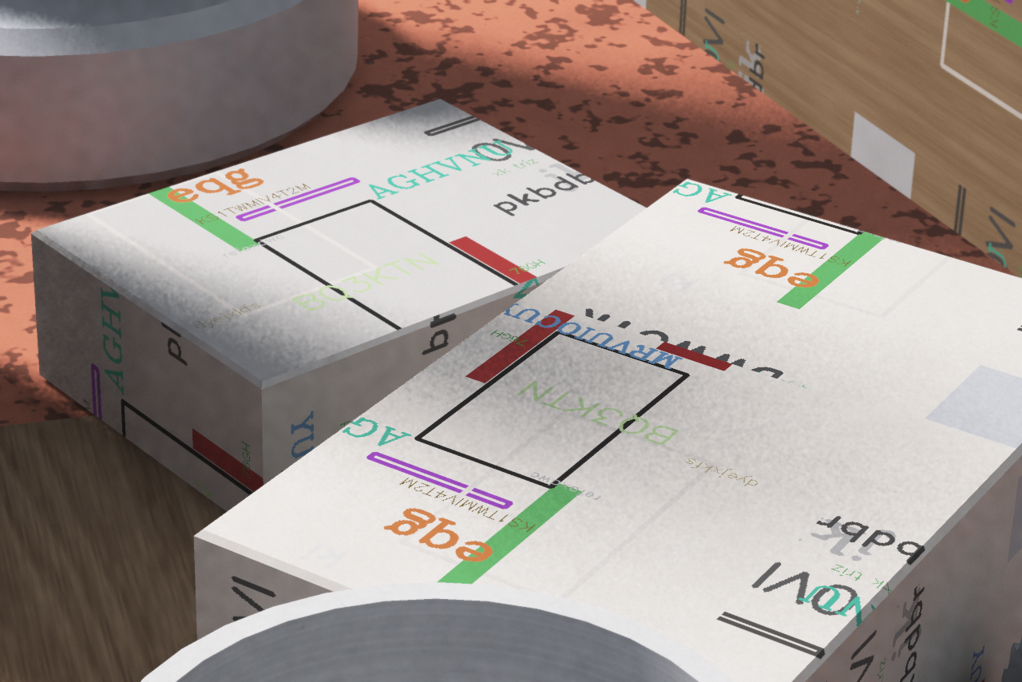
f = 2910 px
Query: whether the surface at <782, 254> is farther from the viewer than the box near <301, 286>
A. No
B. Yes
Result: A
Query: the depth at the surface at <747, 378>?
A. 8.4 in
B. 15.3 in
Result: B
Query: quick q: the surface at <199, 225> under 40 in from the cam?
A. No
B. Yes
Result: B
